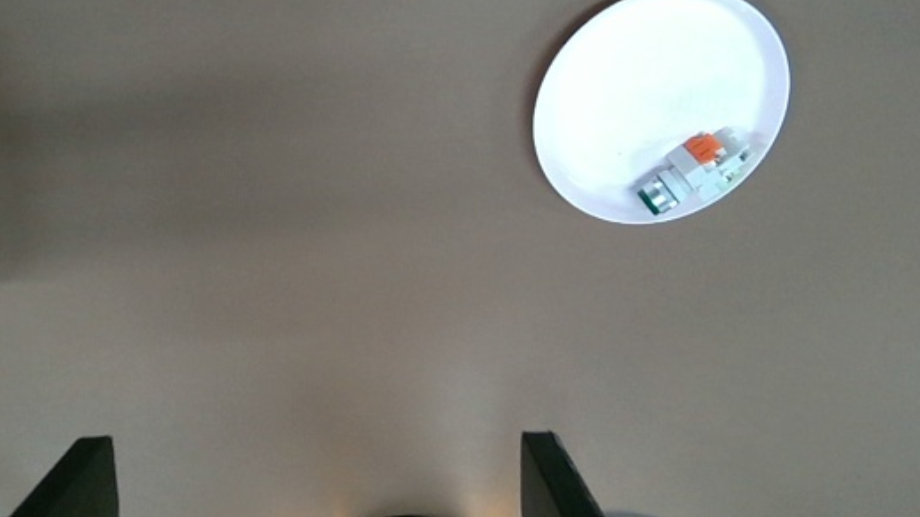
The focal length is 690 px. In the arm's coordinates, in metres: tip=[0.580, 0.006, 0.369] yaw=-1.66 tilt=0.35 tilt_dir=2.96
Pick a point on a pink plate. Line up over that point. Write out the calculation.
Pink plate: at (627, 105)
Spot straight below the gripper: (360, 45)
Offset right in the image ≈ 0.199 m
Offset up in the image ≈ -0.046 m
Image right, in the arm's axes = (cos(yaw), sin(yaw)) = (cos(-1.66), sin(-1.66)) = (-0.089, -0.996)
Image up, in the arm's axes = (-sin(yaw), cos(yaw)) = (0.996, -0.089)
Move = offset right × image right + offset up × image up = 0.199 × (-0.089, -0.996) + (-0.046) × (0.996, -0.089) = (-0.064, -0.194) m
Goal = tip + move = (0.580, 0.006) + (-0.064, -0.194) = (0.516, -0.188) m
Length of the move = √((-0.064)² + (-0.194)²) = 0.204 m
Lined up already (within 0.02 m)? 0.204 ≥ 0.02, so no
